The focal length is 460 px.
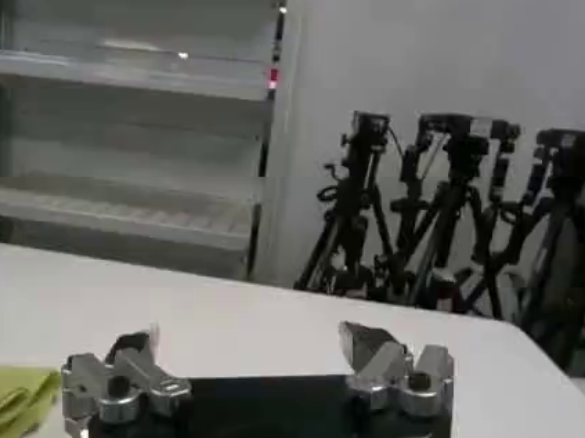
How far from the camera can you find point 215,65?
1433 millimetres

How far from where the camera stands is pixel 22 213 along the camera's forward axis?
1140mm

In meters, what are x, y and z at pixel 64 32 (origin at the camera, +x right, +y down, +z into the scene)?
(-0.731, -0.597, 1.415)

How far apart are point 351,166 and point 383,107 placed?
0.421 meters

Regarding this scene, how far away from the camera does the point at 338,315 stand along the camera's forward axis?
0.624 metres

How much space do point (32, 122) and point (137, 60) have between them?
1.360 feet

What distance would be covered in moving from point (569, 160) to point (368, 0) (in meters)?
0.753

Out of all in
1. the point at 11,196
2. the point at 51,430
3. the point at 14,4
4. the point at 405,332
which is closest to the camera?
the point at 51,430

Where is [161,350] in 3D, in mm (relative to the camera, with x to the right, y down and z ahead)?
(-141, 140, 471)

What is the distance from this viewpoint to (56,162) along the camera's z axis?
1479 millimetres

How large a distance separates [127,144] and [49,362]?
1153 mm

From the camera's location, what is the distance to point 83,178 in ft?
4.878

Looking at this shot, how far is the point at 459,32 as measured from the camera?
1530 millimetres

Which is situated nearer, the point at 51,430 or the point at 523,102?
the point at 51,430

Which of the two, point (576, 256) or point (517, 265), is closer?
point (576, 256)

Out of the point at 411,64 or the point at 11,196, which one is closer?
the point at 11,196

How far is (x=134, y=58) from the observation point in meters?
1.431

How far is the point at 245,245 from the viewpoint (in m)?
1.122

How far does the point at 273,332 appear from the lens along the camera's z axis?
1.801 feet

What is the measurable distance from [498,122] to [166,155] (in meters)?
0.960

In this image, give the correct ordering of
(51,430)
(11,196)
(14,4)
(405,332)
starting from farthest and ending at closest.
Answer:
(14,4) → (11,196) → (405,332) → (51,430)

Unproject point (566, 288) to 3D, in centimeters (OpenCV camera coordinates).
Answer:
(69.1, 17.8, 122.9)

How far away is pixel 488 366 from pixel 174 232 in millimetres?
795
